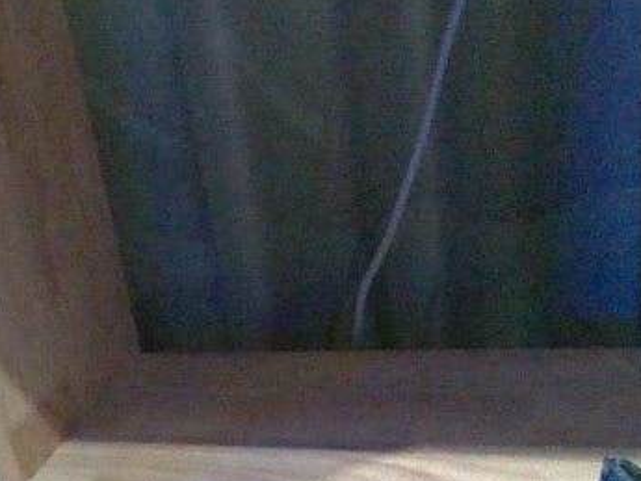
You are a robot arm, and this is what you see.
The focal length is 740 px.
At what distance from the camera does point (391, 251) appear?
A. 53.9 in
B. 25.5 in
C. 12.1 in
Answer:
B.
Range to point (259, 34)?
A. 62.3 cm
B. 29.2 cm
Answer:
A.
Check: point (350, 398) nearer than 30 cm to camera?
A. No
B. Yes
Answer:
A.
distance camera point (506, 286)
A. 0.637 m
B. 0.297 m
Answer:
A.
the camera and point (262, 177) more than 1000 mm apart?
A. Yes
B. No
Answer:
B.
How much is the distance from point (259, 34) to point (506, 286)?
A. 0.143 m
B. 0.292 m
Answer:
B.
